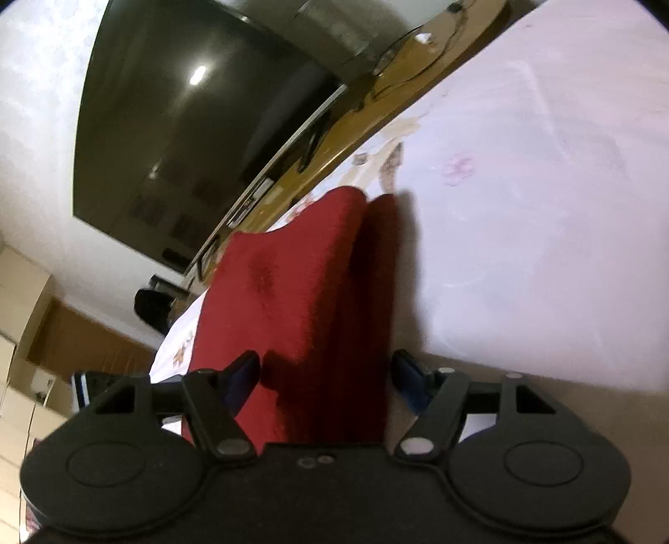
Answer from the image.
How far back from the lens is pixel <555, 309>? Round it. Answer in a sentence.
In this image, the depth of pixel <555, 309> is roughly 4 inches.

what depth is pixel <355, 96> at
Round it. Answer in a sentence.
The distance from the camera to pixel <355, 96> is 28 inches.

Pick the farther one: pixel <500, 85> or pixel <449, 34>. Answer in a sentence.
Of pixel <500, 85> and pixel <449, 34>, the one with the larger depth is pixel <449, 34>.

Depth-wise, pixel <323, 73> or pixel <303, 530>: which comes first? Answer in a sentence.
From the camera's viewpoint, the closer of pixel <323, 73> and pixel <303, 530> is pixel <303, 530>.

